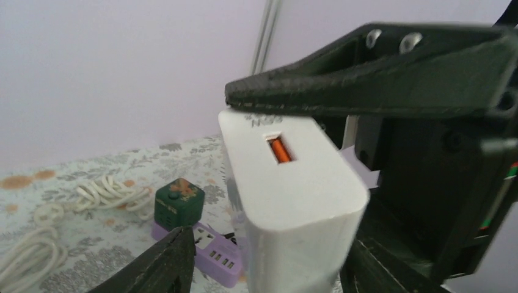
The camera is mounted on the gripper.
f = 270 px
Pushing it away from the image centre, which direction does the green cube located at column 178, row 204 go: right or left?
left
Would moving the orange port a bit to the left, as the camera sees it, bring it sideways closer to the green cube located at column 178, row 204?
yes
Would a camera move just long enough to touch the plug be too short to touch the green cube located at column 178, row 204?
yes
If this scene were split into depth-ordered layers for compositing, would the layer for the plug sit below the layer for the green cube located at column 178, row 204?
no
